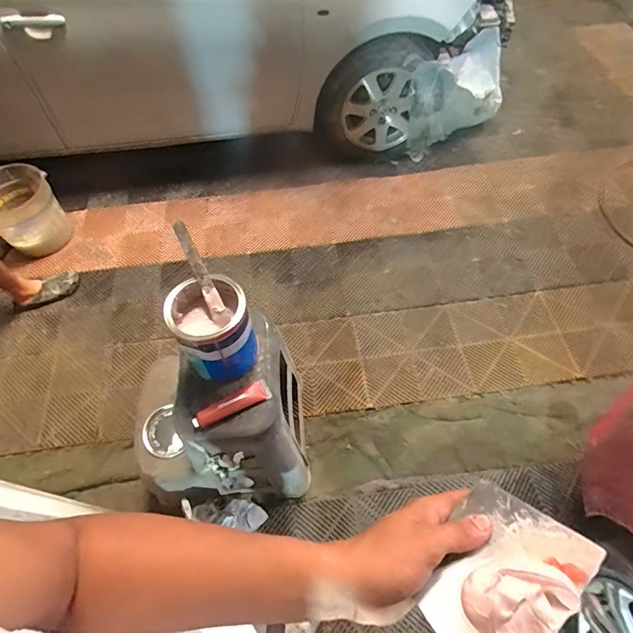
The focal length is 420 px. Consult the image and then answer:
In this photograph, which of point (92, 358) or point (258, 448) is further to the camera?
point (92, 358)

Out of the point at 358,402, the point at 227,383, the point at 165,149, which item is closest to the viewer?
the point at 227,383

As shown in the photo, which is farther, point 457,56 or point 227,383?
point 457,56

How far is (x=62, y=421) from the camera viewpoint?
5.081 ft

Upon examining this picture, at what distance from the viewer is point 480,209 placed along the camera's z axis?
2038mm

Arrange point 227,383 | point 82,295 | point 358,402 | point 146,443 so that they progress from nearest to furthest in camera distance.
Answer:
point 227,383 → point 146,443 → point 358,402 → point 82,295

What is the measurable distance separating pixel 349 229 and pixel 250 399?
4.106 ft

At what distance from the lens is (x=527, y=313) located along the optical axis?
67.38 inches

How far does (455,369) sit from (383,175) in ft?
3.992

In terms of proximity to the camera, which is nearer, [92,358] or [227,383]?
[227,383]

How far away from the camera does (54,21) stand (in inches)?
55.75

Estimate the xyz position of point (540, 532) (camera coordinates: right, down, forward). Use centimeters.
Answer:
(18.3, 17.7, 34.8)

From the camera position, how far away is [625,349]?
5.122 feet

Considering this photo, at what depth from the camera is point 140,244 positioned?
1.939m

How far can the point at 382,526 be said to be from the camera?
1.113 ft

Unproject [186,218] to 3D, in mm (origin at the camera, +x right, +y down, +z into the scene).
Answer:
(-616, -465, 2011)

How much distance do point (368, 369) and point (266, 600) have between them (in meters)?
1.313

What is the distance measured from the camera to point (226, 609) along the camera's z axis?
33.8 cm

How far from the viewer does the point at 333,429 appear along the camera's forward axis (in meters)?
1.514

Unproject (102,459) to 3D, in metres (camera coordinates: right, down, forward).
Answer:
(-0.732, 0.489, 1.453)

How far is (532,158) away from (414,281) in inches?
38.56

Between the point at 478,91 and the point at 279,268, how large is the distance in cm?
130.4

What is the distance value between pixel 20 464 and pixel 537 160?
2.573 m
